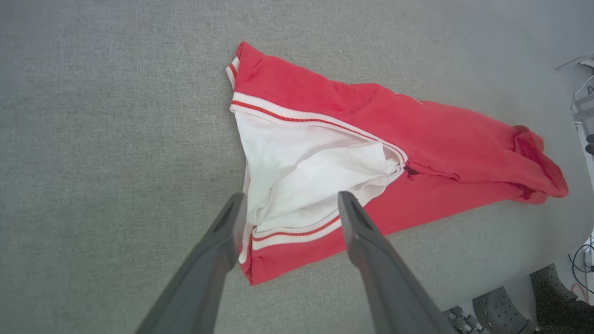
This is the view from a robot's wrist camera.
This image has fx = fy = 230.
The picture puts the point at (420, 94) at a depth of 12.0 inches.
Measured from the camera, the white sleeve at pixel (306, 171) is 7.5 inches away.
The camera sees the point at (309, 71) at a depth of 8.9 inches.
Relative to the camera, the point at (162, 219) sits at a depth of 7.0 inches.
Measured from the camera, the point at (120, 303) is 6.3 inches away.
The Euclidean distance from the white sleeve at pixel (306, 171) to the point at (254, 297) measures 4.6 inches.
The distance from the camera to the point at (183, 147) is 7.6 inches.
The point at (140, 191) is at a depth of 6.9 inches.
